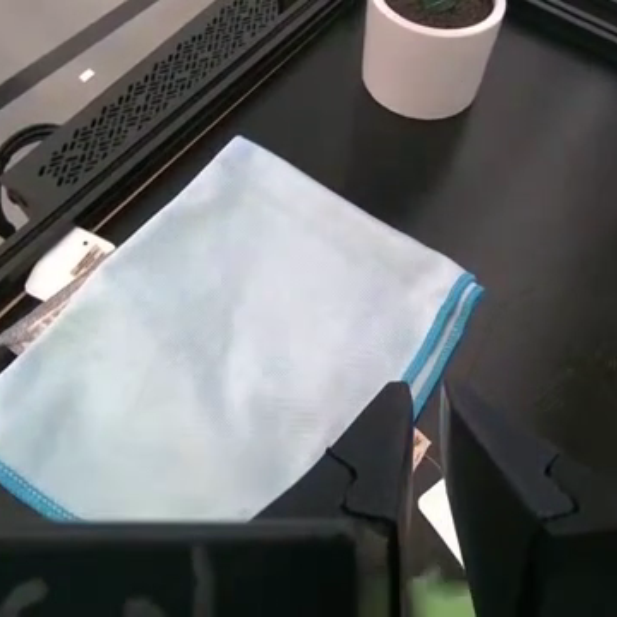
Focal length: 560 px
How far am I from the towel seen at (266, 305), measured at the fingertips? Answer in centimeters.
20.7 centimeters
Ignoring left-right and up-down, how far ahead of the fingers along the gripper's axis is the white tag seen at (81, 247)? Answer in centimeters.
23.6 centimeters
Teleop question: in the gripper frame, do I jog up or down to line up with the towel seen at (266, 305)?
down
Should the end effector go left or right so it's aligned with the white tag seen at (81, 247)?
left
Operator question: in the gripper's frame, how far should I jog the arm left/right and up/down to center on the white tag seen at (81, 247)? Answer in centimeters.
left by 19.3 centimeters, then down by 2.2 centimeters
